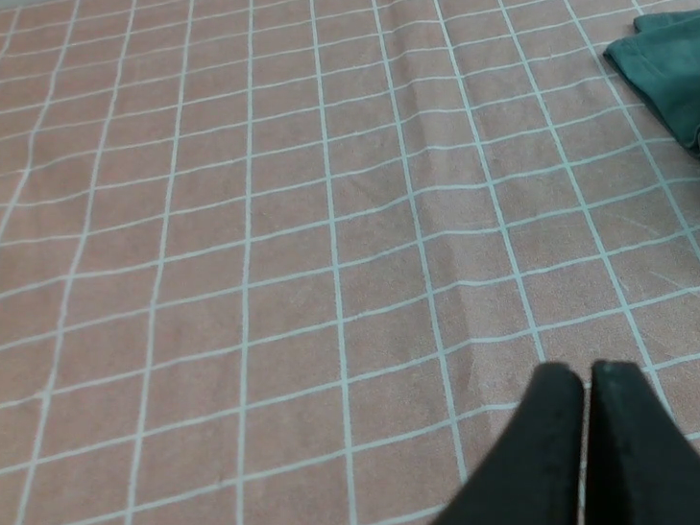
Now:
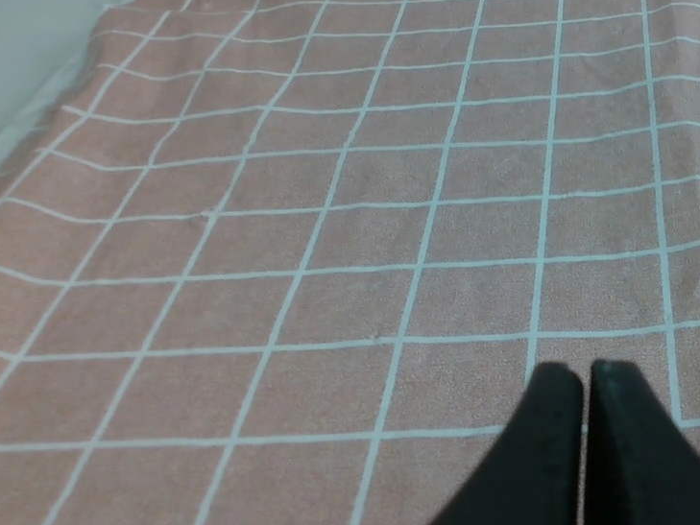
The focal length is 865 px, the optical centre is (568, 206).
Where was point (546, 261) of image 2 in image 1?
[349, 381]
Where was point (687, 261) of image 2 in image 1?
[460, 360]
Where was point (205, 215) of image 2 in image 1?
[37, 397]
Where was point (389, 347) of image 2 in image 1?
[232, 488]
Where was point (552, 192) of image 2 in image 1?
[345, 315]
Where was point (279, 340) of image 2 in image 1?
[137, 501]
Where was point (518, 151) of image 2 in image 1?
[309, 280]
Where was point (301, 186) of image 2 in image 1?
[121, 351]
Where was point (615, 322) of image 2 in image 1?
[411, 424]
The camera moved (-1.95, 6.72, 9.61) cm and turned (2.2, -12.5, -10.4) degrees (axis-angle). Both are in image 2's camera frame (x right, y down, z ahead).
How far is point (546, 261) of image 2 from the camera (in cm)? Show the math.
In image 1: (349, 381)
Lens distortion: small
Without the rotation = (349, 381) rotated by (-2.2, 12.5, 10.4) degrees = (510, 385)
Disparity in y = 385 - 261 = 124 px
Pixels from centre = 385 - 206 = 179 px
Depth = (focal length * move down - pixels from centre * move ahead) / disparity = (865 * 6.72 - 179 * 9.61) / 124 = (5812.8 - 1720.19) / 124 = 4092.61 / 124 = 33.0 cm
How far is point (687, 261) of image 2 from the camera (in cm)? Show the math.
In image 1: (460, 360)
Lens distortion: small
Without the rotation = (460, 360) rotated by (-2.2, 12.5, 10.4) degrees = (619, 388)
Disparity in y = 388 - 261 = 127 px
Pixels from centre = 388 - 206 = 182 px
Depth = (focal length * move down - pixels from centre * move ahead) / disparity = (865 * 6.72 - 182 * 9.61) / 127 = (5812.8 - 1749.02) / 127 = 4063.78 / 127 = 32.0 cm
